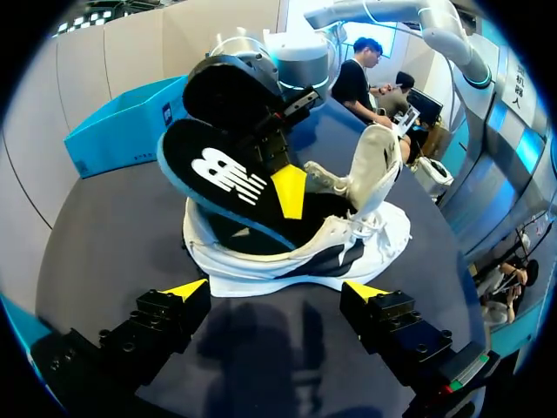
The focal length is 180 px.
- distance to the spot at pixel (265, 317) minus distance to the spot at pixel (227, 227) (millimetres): 40
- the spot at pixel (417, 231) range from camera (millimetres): 277
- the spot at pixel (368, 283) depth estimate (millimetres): 211
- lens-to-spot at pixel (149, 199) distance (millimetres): 268
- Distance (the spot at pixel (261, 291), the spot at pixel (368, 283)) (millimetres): 141
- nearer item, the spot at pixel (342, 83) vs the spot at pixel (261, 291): spot at pixel (261, 291)
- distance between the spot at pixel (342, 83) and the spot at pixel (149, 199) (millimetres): 1352
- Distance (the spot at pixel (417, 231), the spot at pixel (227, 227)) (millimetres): 338
